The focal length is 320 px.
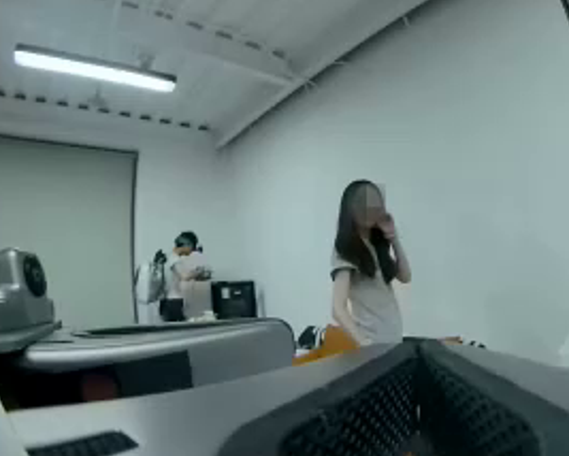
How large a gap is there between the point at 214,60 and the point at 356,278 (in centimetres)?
207.3

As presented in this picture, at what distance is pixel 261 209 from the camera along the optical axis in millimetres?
3798

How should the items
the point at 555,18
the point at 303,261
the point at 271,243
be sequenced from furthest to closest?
the point at 271,243 > the point at 303,261 > the point at 555,18

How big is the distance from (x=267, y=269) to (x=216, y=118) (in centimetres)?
200.6

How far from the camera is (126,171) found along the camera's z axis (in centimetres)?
424.9

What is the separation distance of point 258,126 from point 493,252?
3.147 m

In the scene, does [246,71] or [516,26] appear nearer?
[516,26]

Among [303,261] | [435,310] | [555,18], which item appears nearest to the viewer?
[555,18]

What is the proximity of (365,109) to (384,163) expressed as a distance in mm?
491

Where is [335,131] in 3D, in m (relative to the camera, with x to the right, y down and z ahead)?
(0.395, -0.805, 2.617)

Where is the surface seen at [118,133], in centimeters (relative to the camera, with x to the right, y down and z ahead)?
(-215.0, -110.5, 412.2)

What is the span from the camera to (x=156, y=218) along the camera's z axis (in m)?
4.257

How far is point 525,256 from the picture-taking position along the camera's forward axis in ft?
4.248

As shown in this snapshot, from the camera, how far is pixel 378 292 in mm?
1439

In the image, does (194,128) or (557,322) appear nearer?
(557,322)

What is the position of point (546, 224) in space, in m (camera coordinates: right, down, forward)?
(1.215, 0.022, 1.186)

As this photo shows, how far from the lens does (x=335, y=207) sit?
262.4 centimetres

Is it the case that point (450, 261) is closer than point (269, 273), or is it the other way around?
point (450, 261)

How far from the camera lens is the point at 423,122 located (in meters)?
1.831

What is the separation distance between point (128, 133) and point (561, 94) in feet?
15.006

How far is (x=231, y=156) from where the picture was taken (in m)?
4.663

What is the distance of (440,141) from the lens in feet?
5.645

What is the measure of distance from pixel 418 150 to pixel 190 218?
3280 millimetres
